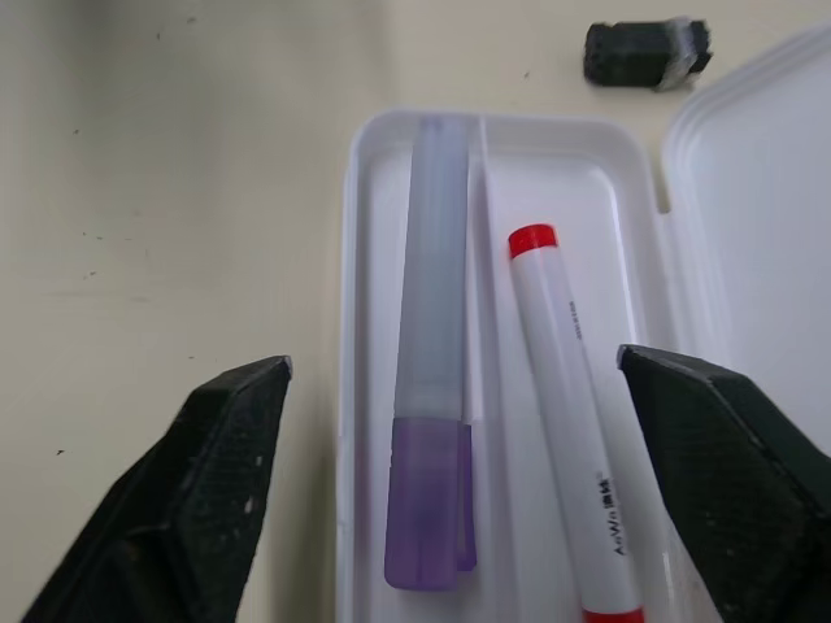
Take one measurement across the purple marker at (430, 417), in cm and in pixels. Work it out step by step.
Real size ≈ 12.7 cm
Endpoints: (430, 118), (430, 589)
Apparent size = 589 - 118 = 471 px
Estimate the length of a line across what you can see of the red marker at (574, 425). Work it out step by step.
Real size ≈ 1.4 cm
Endpoints: (545, 432), (597, 421)
Apparent size = sqrt((597 - 545)^2 + (432 - 421)^2) = 53 px
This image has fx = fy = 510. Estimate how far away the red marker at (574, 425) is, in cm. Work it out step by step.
Distance from the camera = focal length * real size / apparent size = 510 * 1.4 / 53 = 13.5 cm
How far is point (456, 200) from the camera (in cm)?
14.1
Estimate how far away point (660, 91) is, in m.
0.179
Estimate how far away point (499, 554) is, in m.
0.130
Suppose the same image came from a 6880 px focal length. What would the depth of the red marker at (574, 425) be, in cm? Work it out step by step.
Distance from the camera = focal length * real size / apparent size = 6880 * 1.4 / 53 = 181.7 cm
